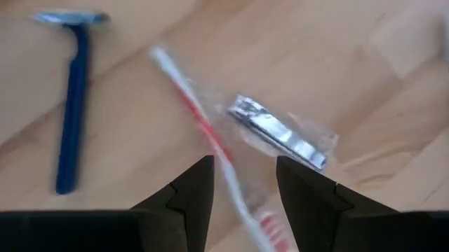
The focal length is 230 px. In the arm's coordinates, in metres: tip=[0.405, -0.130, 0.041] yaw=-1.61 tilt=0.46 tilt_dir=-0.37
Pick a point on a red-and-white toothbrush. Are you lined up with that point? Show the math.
Red-and-white toothbrush: at (211, 132)
Where the gripper would land: (231, 162)
Offset right in the picture ≈ -0.014 m
Offset up in the picture ≈ 0.019 m
Picture right, in the arm's axes = (cos(yaw), sin(yaw)) = (cos(-1.61), sin(-1.61)) = (-0.039, -0.999)
Picture up, in the arm's axes = (-sin(yaw), cos(yaw)) = (0.999, -0.039)
Move = offset right × picture right + offset up × picture up = -0.014 × (-0.039, -0.999) + 0.019 × (0.999, -0.039) = (0.020, 0.013) m
New position = tip + move = (0.405, -0.130) + (0.020, 0.013) = (0.425, -0.117) m
Distance to move = √(0.020² + 0.013²) = 0.024 m
Lined up (within 0.02 m)? 0.024 ≥ 0.02, so no
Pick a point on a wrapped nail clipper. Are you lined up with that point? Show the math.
Wrapped nail clipper: at (276, 133)
Where the gripper would land: (231, 162)
Offset right in the picture ≈ 0.027 m
Offset up in the picture ≈ 0.018 m
Picture right, in the arm's axes = (cos(yaw), sin(yaw)) = (cos(-1.61), sin(-1.61)) = (-0.039, -0.999)
Picture up, in the arm's axes = (-sin(yaw), cos(yaw)) = (0.999, -0.039)
Move = offset right × picture right + offset up × picture up = 0.027 × (-0.039, -0.999) + 0.018 × (0.999, -0.039) = (0.017, -0.028) m
New position = tip + move = (0.405, -0.130) + (0.017, -0.028) = (0.422, -0.158) m
Distance to move = √(0.017² + (-0.028)²) = 0.033 m
Lined up (within 0.02 m)? 0.033 ≥ 0.02, so no
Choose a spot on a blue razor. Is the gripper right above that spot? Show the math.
Blue razor: at (70, 105)
Where the gripper would land: (231, 162)
Offset right in the picture ≈ -0.101 m
Offset up in the picture ≈ 0.036 m
Picture right, in the arm's axes = (cos(yaw), sin(yaw)) = (cos(-1.61), sin(-1.61)) = (-0.039, -0.999)
Picture up, in the arm's axes = (-sin(yaw), cos(yaw)) = (0.999, -0.039)
Move = offset right × picture right + offset up × picture up = -0.101 × (-0.039, -0.999) + 0.036 × (0.999, -0.039) = (0.040, 0.099) m
New position = tip + move = (0.405, -0.130) + (0.040, 0.099) = (0.445, -0.031) m
Distance to move = √(0.040² + 0.099²) = 0.107 m
Lined up (within 0.02 m)? 0.107 ≥ 0.02, so no
